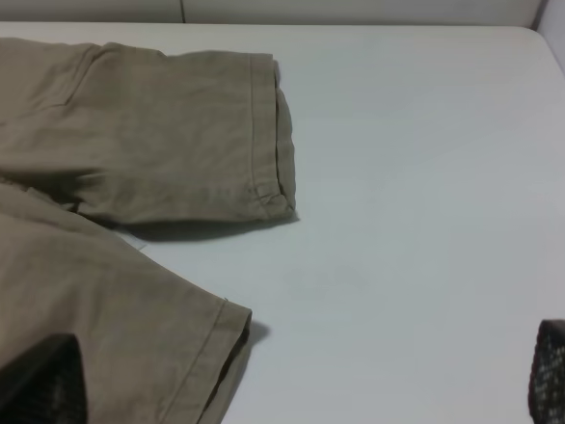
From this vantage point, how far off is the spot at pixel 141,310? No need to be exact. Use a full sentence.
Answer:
The z-distance from the camera to the spot at pixel 141,310 is 0.39 m.
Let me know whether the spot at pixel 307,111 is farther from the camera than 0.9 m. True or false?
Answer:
false
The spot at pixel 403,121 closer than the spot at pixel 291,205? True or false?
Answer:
false
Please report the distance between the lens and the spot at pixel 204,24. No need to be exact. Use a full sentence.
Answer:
Measured from the camera, the spot at pixel 204,24 is 0.66 m away.
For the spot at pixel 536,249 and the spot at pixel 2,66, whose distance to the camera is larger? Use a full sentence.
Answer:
Between the spot at pixel 536,249 and the spot at pixel 2,66, the more distant from the lens is the spot at pixel 2,66.
